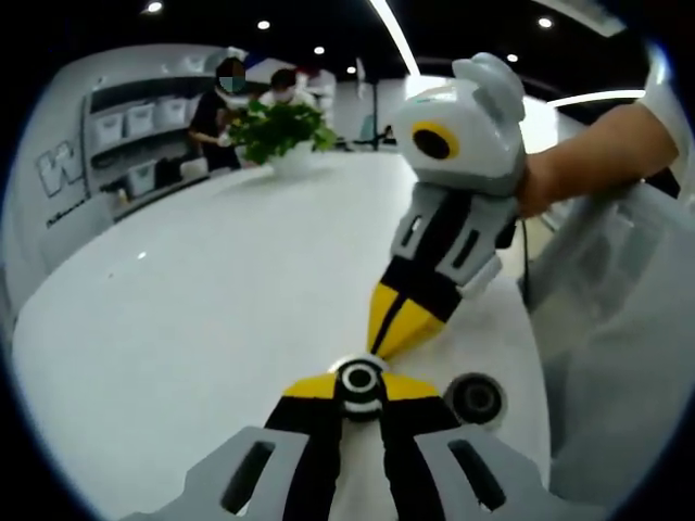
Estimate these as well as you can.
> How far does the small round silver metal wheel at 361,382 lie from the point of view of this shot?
12.1 cm
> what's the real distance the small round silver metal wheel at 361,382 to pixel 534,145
554.8 cm
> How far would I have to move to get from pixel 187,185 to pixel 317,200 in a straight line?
231.0 cm
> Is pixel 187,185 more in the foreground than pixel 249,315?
no
